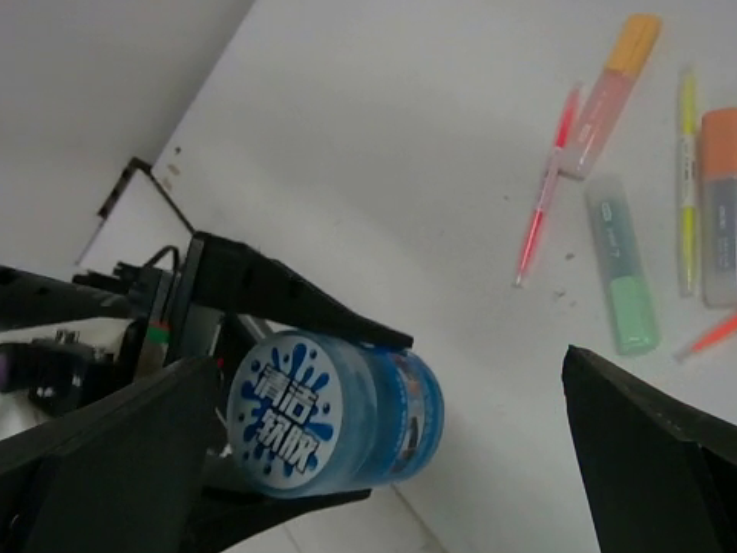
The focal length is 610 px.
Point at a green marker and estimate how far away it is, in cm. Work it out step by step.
Location: (630, 301)
Edges: (601, 269), (640, 261)
Apparent size = √((640 - 601)² + (269 - 261)²) = 40 px
Actual size ≈ 2.4 cm
Depth = focal length × actual size / apparent size = 610 × 2.4 / 40 = 36.6 cm
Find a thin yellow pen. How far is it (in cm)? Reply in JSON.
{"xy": [688, 250], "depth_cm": 35.8}
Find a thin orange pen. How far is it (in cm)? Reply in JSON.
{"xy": [552, 170], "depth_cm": 42.0}
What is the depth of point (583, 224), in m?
0.407
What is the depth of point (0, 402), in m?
0.136
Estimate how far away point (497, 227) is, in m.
0.444
